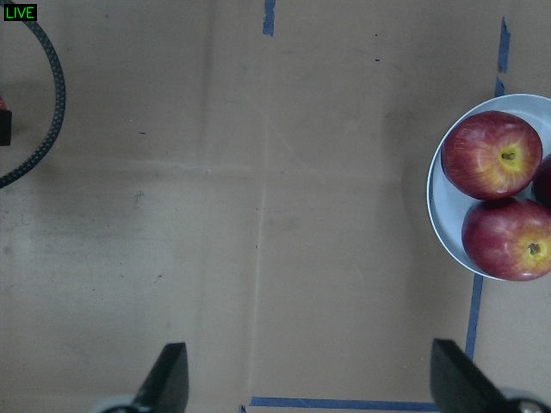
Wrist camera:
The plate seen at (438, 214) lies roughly 11 inches from the fingertips.
